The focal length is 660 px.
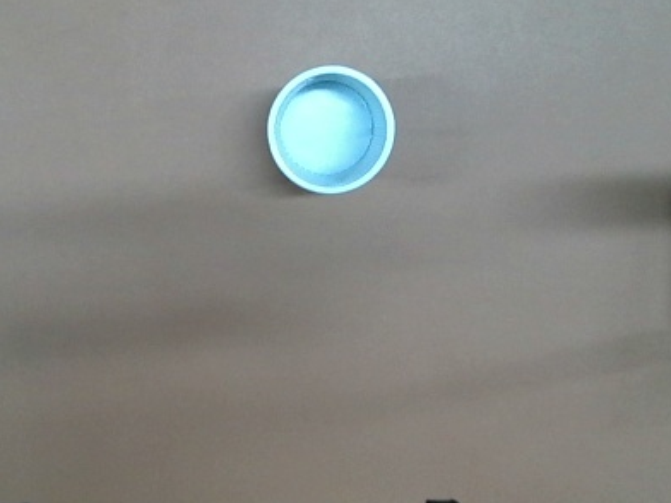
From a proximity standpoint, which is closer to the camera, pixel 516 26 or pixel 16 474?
pixel 516 26

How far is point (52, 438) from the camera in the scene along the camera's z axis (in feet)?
2.028

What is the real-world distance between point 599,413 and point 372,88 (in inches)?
15.15

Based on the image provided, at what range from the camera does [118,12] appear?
539 millimetres

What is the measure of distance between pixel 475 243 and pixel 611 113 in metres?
0.155

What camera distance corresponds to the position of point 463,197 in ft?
1.932

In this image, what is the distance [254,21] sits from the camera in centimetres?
54.7

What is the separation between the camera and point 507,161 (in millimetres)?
584

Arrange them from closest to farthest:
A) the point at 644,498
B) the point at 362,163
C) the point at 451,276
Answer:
the point at 362,163 < the point at 451,276 < the point at 644,498

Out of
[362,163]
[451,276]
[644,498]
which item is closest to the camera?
[362,163]

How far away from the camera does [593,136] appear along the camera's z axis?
1.915 feet

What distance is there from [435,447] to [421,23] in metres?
0.385

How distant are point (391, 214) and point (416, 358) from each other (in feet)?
0.450

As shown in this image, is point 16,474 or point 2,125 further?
point 16,474

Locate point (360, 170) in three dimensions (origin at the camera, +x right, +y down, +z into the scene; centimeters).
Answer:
(1.8, -6.2, 51.3)

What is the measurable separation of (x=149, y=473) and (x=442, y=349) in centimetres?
30.8

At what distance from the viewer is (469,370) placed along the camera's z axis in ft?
2.051

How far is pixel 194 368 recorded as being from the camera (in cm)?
61.0

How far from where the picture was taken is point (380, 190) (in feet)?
1.915

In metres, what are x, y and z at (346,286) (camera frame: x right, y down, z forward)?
(0.009, 0.032, 0.600)

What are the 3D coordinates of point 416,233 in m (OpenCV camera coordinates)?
(0.070, -0.015, 0.594)

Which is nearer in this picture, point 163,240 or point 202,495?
point 163,240

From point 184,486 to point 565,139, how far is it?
1.567ft
